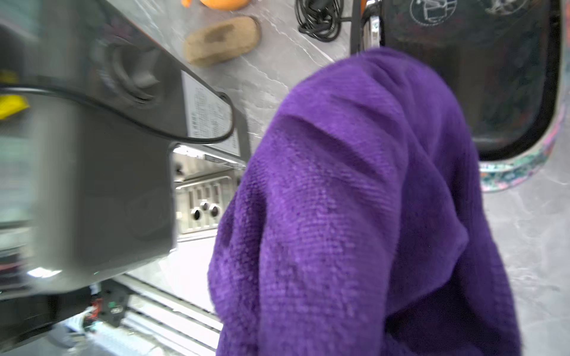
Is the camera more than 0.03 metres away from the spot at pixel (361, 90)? yes
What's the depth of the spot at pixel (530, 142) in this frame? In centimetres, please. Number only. 8.3
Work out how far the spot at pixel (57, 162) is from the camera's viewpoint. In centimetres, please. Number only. 11.8
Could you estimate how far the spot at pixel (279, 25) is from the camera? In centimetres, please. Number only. 40.5
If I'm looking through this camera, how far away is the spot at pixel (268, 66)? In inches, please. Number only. 15.8
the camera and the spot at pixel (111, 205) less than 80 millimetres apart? no
